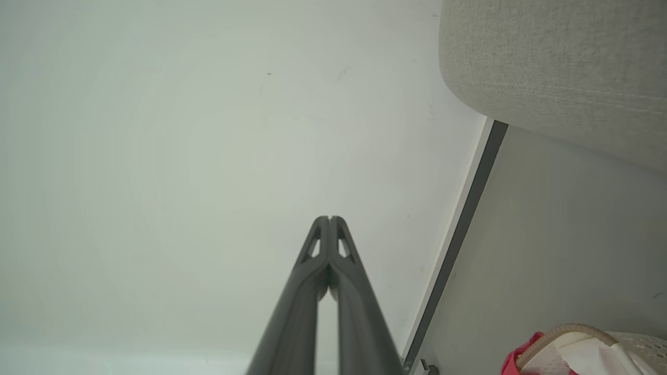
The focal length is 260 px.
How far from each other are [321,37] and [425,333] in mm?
1028

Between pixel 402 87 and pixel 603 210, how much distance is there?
0.448m

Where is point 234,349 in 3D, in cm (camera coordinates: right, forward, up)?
(-37.4, 97.1, -55.1)

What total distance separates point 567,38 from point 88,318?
130.3 centimetres

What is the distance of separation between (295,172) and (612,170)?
0.625m

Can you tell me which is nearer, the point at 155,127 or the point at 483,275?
the point at 155,127

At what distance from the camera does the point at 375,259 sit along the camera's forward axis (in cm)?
80.3

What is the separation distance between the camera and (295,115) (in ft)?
1.949

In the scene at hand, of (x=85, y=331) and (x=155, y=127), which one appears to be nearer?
(x=155, y=127)

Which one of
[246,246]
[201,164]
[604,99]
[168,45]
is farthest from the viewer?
[246,246]

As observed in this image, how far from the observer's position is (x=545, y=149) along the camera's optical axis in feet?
1.740

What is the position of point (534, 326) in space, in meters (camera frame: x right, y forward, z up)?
(0.442, 0.527, -0.257)

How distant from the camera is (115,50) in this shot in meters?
0.509

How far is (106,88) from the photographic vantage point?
540 mm

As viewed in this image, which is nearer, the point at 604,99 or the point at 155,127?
the point at 604,99

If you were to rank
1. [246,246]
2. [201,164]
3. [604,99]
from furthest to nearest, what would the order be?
[246,246], [201,164], [604,99]

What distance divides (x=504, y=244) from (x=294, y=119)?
23.99 inches

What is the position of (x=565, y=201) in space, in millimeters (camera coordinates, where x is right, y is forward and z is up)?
(465, 484, 11)

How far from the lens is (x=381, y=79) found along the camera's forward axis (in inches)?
22.37

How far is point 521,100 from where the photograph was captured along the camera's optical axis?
0.740 feet

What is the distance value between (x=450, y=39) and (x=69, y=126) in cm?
80.0

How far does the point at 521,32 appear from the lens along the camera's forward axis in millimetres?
191

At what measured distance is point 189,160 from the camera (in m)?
0.628
